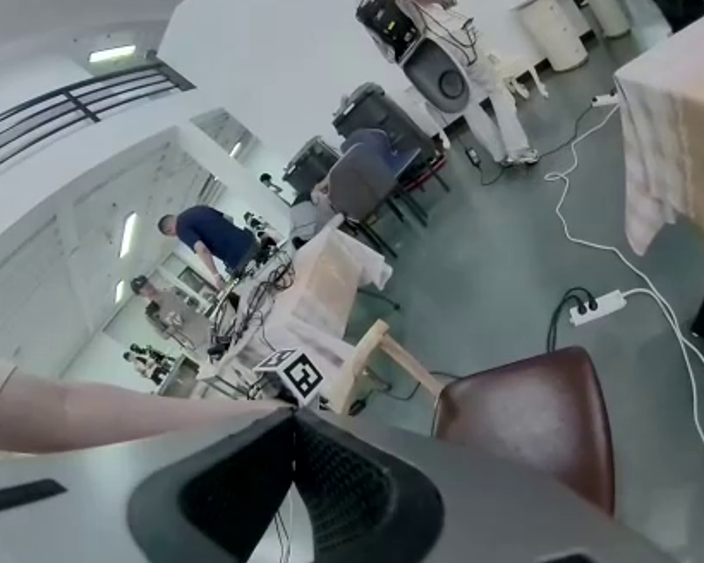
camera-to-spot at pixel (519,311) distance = 1.03m
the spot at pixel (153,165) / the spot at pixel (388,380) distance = 3.89m
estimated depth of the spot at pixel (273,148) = 3.16m
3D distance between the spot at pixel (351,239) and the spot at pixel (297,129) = 2.41m
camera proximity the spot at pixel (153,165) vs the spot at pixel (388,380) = The spot at pixel (388,380)
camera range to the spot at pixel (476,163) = 2.01m
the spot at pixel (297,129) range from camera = 2.92m
